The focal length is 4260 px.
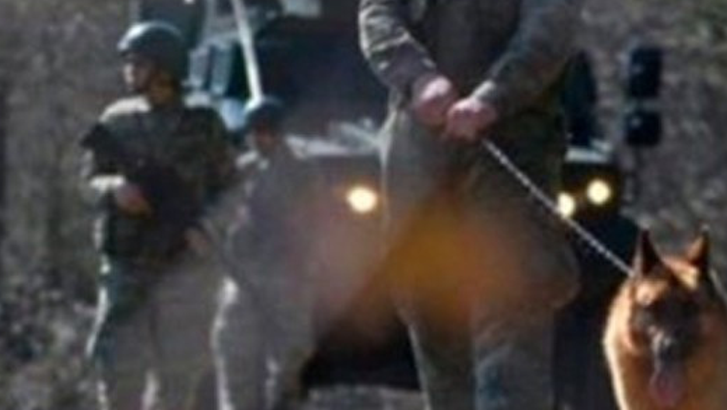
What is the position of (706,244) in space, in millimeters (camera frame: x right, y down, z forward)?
(1075, 122, 13320)

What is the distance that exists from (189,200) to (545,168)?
549cm

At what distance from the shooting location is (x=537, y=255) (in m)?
13.4

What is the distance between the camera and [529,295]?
13418mm

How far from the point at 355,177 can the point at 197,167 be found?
236 inches

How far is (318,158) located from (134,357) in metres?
5.99

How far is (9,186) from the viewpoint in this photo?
4747 cm

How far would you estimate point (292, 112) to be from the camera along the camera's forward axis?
2597 cm

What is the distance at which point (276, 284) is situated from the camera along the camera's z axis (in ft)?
81.0

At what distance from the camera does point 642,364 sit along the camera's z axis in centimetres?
1309

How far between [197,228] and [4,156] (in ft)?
85.8

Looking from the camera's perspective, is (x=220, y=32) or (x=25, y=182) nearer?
(x=220, y=32)

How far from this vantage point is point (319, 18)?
2628 centimetres

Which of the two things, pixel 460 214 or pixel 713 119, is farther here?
pixel 713 119

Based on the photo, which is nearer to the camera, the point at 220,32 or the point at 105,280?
the point at 105,280

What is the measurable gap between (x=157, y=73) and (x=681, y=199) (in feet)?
72.9

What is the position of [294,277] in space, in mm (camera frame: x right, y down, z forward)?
(-404, 425, 24891)

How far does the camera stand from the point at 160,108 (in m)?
19.1

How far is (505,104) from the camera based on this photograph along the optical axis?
13122 mm

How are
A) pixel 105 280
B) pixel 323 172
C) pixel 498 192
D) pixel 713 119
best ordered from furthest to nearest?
1. pixel 713 119
2. pixel 323 172
3. pixel 105 280
4. pixel 498 192

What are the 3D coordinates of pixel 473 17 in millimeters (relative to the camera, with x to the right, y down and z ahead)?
(348, -595, 13527)

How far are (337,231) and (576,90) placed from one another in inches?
75.0

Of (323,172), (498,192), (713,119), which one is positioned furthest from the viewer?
(713,119)
